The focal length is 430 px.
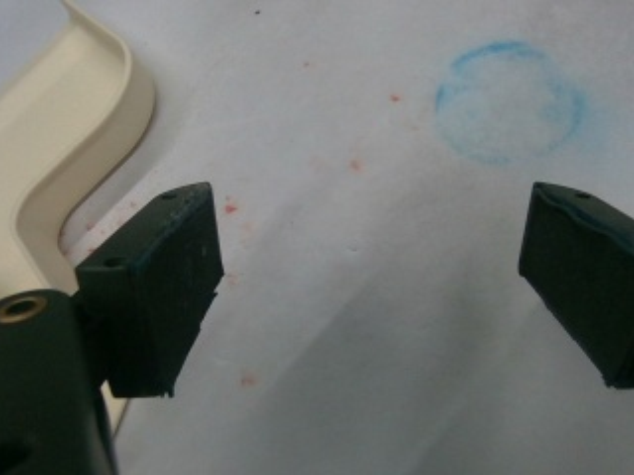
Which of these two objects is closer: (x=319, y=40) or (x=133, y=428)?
(x=133, y=428)

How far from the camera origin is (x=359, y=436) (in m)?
0.111

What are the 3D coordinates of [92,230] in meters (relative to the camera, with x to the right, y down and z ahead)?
(-0.084, -0.003, 0.168)

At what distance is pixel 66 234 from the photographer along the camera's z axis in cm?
17.2

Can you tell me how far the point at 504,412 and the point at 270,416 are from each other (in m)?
0.062

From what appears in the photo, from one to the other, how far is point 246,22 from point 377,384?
16.1 centimetres

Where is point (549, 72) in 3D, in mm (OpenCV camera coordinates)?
(76, -54, 135)

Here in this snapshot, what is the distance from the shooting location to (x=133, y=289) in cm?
7.6

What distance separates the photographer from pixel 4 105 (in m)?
0.217

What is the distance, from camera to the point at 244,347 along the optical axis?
0.131 m

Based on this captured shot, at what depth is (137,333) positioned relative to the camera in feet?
0.258

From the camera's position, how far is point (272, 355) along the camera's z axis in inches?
5.00

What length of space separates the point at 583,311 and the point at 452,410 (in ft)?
0.146

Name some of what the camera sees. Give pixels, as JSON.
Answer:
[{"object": "blue ring", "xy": [508, 101]}]

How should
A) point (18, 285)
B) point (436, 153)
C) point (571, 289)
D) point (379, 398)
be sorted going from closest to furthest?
1. point (571, 289)
2. point (379, 398)
3. point (436, 153)
4. point (18, 285)

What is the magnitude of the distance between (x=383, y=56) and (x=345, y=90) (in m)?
0.019

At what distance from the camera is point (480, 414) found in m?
0.104
